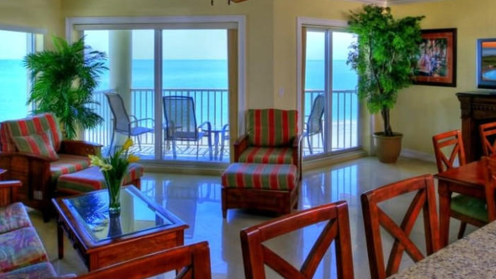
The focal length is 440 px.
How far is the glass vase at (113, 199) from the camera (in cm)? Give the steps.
Endpoints: (112, 178), (116, 215)
Actual size ≈ 25.1 cm
Size in the image = √((116 - 112)² + (215 - 178)²) = 37 px
Depth = focal length · actual size / size in the image = 440 · 25.1 / 37 = 298.5 cm
